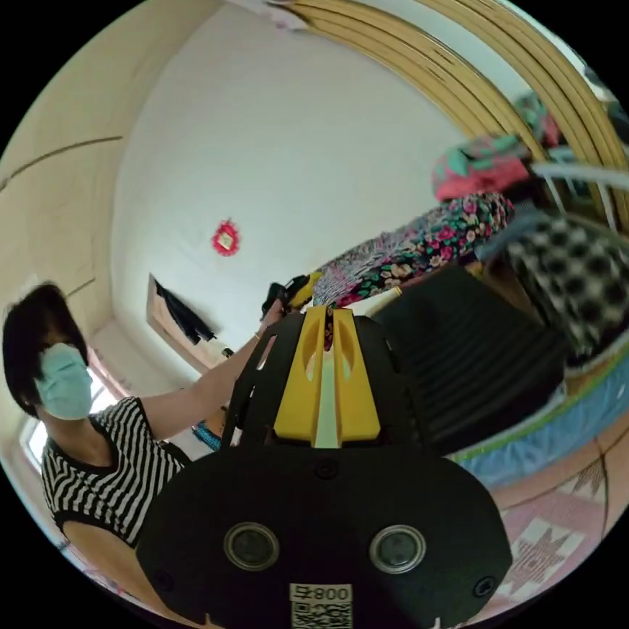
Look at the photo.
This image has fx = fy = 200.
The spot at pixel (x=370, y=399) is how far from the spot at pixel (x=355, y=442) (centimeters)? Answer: About 1.6 cm.
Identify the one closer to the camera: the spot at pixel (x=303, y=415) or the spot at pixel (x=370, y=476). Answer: The spot at pixel (x=370, y=476), by the look of it.
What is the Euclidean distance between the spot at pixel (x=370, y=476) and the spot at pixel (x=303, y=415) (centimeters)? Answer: Approximately 3.0 cm.
